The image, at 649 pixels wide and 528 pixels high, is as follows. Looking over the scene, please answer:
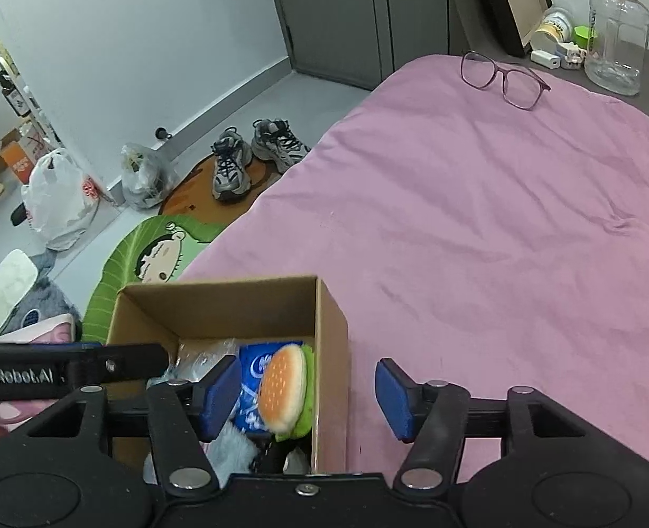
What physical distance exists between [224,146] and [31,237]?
2.782 feet

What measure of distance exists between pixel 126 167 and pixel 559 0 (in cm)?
125.5

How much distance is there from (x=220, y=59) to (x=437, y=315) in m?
1.283

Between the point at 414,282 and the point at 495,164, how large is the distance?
0.554 ft

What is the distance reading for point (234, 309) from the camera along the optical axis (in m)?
0.271

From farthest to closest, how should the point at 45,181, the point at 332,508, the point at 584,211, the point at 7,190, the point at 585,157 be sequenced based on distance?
the point at 7,190
the point at 45,181
the point at 585,157
the point at 584,211
the point at 332,508

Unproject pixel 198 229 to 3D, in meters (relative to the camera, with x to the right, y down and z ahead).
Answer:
(-0.336, -0.094, 1.022)

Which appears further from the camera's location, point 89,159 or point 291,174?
point 89,159

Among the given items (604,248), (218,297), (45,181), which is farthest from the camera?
(45,181)

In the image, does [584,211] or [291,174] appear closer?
[584,211]

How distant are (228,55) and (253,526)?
146.5 cm

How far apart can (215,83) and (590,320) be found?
1355 millimetres

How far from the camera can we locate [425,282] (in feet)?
1.053

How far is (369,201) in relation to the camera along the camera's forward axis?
0.380 m

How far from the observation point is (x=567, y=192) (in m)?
0.344

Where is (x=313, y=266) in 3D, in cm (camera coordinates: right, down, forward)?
(-1.0, 0.2, 34.8)

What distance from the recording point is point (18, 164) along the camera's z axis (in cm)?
118.9

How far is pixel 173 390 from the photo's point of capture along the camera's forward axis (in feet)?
0.288

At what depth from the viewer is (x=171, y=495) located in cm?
5.0

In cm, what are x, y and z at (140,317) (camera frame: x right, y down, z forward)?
(-13.8, 4.0, 27.2)

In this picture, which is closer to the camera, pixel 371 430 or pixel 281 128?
pixel 371 430

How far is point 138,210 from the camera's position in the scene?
44.24 inches

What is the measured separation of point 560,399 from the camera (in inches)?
9.39
